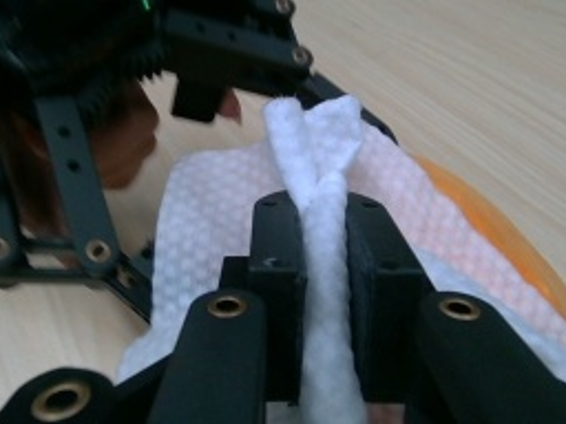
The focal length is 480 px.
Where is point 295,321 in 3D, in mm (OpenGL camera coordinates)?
(2, -17, -75)

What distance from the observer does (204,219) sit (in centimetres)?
12.0

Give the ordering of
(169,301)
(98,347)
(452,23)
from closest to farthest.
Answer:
(169,301)
(98,347)
(452,23)

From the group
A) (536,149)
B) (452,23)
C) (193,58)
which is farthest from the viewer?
(452,23)

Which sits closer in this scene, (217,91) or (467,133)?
(217,91)

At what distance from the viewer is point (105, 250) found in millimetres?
118

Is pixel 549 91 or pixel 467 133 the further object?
pixel 549 91

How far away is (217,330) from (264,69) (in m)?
0.111

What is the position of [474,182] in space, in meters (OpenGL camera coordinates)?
(0.108, 0.017, -0.275)

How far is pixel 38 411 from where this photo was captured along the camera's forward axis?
0.053 m

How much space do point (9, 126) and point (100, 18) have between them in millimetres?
41

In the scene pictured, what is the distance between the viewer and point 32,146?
0.141 m

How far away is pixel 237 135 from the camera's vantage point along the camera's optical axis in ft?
0.986

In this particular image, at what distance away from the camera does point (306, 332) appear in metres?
0.085

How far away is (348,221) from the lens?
94 mm

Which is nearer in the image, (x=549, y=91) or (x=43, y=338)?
(x=43, y=338)

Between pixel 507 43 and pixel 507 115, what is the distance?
0.099 metres

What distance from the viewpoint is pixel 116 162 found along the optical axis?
6.64 inches

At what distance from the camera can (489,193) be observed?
0.269 meters

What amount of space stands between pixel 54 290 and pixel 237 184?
139 mm

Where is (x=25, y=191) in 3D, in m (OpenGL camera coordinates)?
(-0.076, 0.006, -0.139)

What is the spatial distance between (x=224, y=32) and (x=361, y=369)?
113 mm
